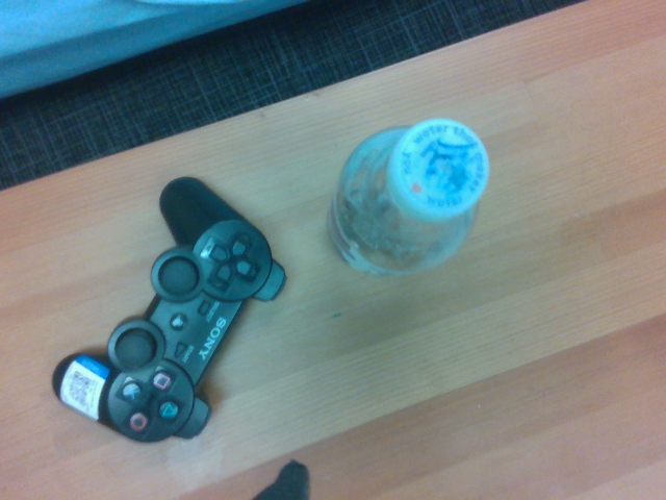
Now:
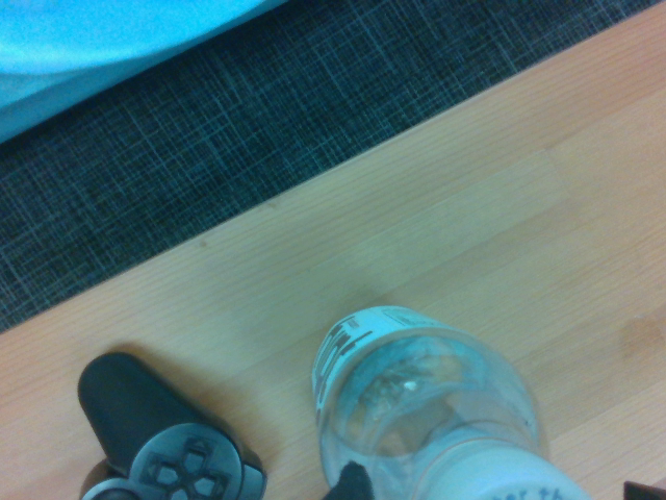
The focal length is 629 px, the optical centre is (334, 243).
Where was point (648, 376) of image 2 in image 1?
[580, 262]
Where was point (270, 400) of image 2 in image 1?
[294, 236]
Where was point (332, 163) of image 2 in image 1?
hidden
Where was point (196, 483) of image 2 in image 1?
[238, 264]
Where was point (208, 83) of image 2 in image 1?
[264, 56]
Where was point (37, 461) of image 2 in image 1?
[120, 252]
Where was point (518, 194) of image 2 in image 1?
[499, 113]
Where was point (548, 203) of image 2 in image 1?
[521, 123]
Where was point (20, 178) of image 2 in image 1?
[92, 114]
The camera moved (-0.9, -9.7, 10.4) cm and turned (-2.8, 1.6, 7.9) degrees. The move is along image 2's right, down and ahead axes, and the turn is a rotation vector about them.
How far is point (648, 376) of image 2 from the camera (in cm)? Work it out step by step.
Same point in image 1: (580, 262)
Lens distortion: small
With the camera's turn undone = (580, 262) rotated by (2.8, -1.6, -7.9) degrees = (558, 199)
Shift in y = 199 - 376 = -177 px
Pixels from centre = 199 - 243 = -44 px
Depth = (focal length * move down - pixels from centre * move ahead) / shift = (629 * (-9.7) - (-44) * 10.4) / (-177) = (-6101.3 - (-457.6)) / (-177) = -5643.7 / (-177) = 31.9 cm
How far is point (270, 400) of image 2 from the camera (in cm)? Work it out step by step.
Same point in image 1: (294, 236)
Lens distortion: small
With the camera's turn undone = (294, 236) rotated by (2.8, -1.6, -7.9) degrees = (274, 212)
Shift in y = 212 - 400 = -188 px
Pixels from centre = 212 - 243 = -31 px
Depth = (focal length * move down - pixels from centre * move ahead) / shift = (629 * (-9.7) - (-31) * 10.4) / (-188) = (-6101.3 - (-322.4)) / (-188) = -5778.9 / (-188) = 30.7 cm
